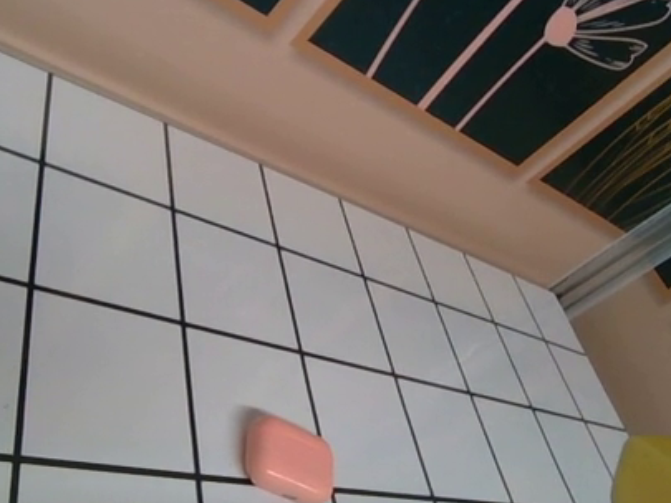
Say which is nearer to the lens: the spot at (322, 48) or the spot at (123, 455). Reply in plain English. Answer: The spot at (123, 455), I think.
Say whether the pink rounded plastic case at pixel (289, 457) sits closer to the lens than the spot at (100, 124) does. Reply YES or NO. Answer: YES
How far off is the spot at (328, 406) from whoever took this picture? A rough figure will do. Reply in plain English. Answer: Roughly 18 inches from the viewpoint.
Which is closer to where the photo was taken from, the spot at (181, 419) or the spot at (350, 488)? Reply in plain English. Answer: That would be the spot at (181, 419).
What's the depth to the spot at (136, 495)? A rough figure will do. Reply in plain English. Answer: Looks like 13 inches.
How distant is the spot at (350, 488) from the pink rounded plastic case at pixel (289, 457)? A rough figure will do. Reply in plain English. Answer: 3 inches or so.
